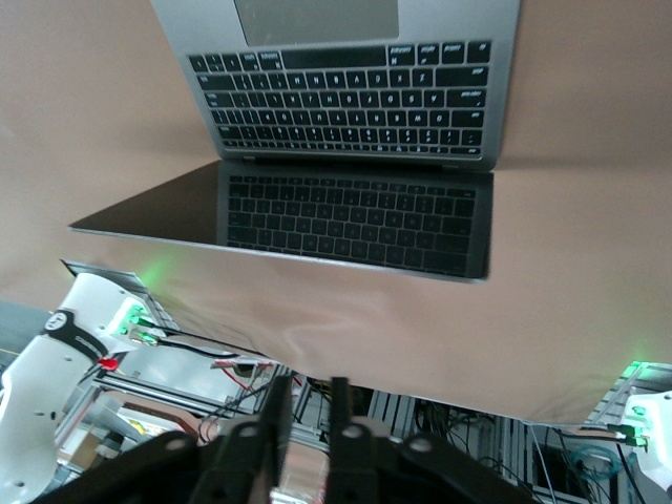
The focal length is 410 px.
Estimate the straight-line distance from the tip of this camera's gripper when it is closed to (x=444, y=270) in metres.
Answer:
0.10

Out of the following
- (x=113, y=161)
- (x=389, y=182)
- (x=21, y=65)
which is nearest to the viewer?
(x=389, y=182)

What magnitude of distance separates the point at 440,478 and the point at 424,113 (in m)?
0.32

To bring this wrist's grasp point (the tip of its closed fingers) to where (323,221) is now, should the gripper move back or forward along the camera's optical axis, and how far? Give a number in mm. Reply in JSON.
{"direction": "forward", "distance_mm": 135}

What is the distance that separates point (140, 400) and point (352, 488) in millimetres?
1843

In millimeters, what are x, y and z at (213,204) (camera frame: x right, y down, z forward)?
(-104, -41, 338)

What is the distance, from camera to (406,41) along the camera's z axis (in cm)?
31.3

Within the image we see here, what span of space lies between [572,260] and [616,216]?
2.76 inches

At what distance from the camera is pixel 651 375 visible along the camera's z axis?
53.7 centimetres

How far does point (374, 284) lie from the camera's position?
0.57 metres

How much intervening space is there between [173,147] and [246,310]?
34.3 cm

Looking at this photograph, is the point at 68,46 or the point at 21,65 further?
the point at 21,65

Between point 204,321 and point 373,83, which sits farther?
point 204,321

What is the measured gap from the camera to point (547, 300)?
1.609 ft

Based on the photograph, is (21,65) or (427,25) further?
(21,65)

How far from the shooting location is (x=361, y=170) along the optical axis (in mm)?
410

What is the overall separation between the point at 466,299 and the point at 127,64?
47.9 cm

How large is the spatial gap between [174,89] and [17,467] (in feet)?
2.11

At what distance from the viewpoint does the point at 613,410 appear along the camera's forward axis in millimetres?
621

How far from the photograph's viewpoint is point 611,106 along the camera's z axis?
0.31 metres

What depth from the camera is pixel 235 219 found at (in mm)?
307

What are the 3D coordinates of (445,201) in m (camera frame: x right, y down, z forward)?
(0.085, -0.042, 0.321)

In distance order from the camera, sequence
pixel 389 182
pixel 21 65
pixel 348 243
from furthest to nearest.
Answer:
pixel 21 65
pixel 389 182
pixel 348 243

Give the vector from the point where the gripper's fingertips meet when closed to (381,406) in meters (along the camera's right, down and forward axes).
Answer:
(0.166, 0.493, 1.299)

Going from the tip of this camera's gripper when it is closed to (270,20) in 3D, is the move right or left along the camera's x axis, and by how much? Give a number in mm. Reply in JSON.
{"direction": "left", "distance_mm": 46}

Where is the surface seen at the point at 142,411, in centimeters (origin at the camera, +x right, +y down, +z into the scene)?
(-80.3, 64.4, 164.9)

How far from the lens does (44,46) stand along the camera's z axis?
432 mm
